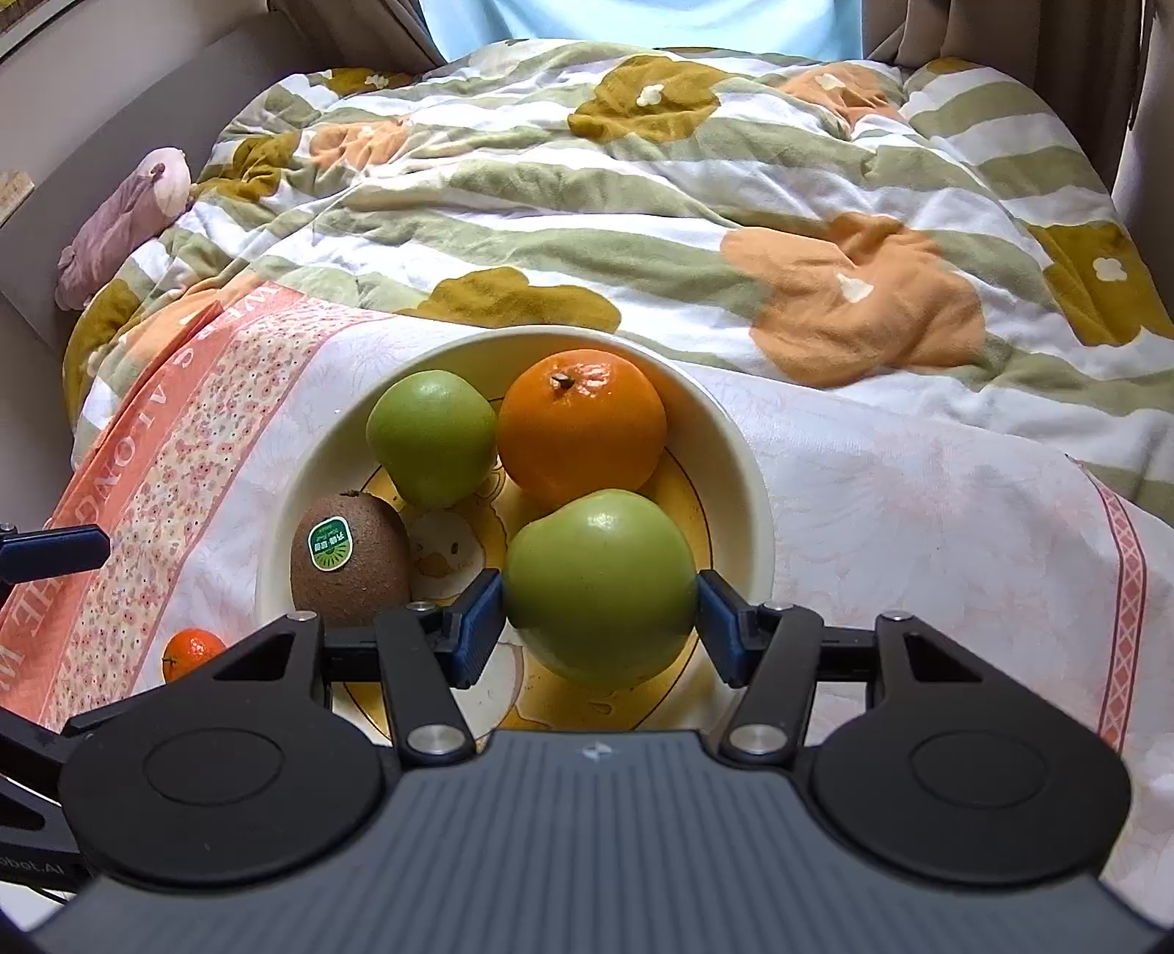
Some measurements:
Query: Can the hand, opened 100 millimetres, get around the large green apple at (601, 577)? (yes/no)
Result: yes
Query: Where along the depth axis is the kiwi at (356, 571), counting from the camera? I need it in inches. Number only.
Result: 7.1
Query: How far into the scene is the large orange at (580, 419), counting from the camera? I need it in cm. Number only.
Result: 18.2
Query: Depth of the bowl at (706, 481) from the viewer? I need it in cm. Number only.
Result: 19.8
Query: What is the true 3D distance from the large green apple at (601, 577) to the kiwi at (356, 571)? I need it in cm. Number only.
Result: 10.7
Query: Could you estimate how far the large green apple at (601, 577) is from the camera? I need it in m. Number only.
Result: 0.118
